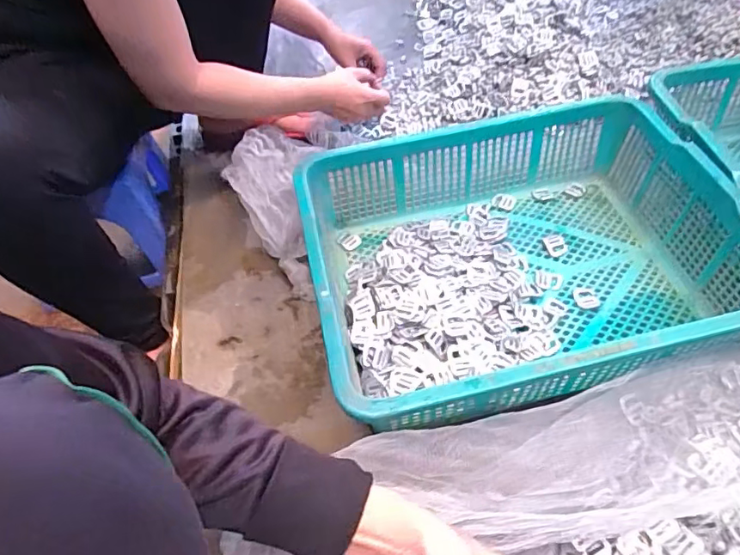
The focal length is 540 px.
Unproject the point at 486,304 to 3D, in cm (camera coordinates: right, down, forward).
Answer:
(13.8, 3.2, 63.1)

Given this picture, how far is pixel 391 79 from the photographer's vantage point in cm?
103.3

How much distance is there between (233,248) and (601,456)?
54.7 centimetres

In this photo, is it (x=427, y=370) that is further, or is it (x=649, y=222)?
(x=649, y=222)

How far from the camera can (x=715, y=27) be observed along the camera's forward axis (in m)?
0.996

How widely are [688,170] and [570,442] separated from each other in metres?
0.413

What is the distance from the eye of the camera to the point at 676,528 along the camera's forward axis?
44.9 cm

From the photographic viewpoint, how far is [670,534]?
448 mm

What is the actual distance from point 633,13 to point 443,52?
432 mm

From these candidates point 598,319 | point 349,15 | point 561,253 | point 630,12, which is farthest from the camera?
point 349,15

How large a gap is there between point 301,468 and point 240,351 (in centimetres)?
31.2

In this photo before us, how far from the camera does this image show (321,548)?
0.370m

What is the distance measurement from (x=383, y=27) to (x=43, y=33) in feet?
2.800

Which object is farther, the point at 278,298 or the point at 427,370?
the point at 278,298

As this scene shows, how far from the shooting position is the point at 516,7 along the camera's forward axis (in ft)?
3.499

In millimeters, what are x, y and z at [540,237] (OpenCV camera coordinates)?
(235, -55, 733)

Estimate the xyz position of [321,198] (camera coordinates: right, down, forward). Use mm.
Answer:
(-65, -108, 729)

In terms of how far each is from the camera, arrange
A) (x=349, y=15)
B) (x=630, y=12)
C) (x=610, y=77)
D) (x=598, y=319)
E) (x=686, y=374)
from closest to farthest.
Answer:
(x=686, y=374) < (x=598, y=319) < (x=610, y=77) < (x=630, y=12) < (x=349, y=15)

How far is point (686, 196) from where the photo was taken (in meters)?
0.667

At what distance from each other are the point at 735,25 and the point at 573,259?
68.2 cm

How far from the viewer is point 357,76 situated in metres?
0.833

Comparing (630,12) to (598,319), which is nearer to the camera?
(598,319)

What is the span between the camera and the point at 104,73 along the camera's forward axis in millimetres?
695
